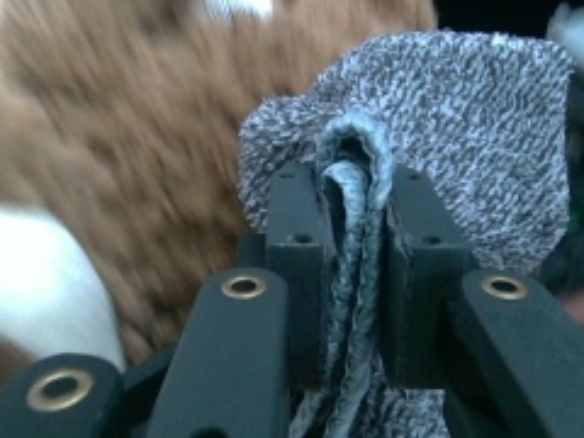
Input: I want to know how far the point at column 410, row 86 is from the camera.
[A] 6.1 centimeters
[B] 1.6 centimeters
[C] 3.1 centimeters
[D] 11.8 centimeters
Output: D
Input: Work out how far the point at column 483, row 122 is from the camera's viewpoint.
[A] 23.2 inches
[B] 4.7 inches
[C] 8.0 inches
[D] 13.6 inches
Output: B
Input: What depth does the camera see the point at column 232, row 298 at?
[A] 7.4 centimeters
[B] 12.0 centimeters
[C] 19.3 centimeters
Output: A
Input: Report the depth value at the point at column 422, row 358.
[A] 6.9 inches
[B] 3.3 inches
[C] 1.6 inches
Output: B
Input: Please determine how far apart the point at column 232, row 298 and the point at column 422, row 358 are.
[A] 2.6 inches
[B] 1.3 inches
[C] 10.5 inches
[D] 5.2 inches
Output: B
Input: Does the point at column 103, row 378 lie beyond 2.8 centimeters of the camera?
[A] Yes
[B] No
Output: A
